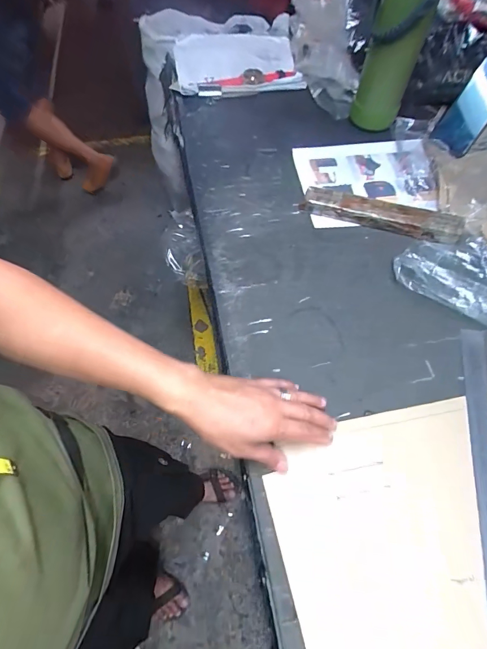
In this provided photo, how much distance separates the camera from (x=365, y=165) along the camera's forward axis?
0.689m

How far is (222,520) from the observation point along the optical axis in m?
1.157

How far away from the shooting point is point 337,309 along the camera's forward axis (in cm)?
52.6

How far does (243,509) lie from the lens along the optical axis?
1.160 m

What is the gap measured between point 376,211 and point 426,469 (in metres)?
0.403

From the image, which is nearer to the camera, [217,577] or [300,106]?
[300,106]

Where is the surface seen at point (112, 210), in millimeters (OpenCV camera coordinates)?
(-711, -619, 1925)

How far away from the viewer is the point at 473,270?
1.853ft

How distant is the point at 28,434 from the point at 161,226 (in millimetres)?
1624

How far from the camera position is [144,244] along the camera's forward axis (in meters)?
1.765

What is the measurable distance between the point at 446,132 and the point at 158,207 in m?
1.404

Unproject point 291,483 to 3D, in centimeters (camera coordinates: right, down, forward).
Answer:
(5.5, 18.0, 40.2)

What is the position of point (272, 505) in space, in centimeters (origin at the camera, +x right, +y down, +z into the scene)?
(3.2, 20.0, 39.3)

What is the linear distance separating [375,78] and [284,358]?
59.3 centimetres

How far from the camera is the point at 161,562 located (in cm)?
110.6

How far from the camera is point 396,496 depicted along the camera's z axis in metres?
0.401

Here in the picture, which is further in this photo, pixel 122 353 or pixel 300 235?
pixel 300 235

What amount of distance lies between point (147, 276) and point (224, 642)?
136.3 cm

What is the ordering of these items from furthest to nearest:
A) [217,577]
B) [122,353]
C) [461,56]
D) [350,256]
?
[217,577] > [461,56] > [350,256] > [122,353]

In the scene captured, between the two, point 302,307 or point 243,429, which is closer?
point 243,429

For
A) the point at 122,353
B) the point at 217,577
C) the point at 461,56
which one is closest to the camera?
the point at 122,353

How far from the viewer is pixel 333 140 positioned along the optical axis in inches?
28.22

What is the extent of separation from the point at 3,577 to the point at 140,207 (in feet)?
6.033
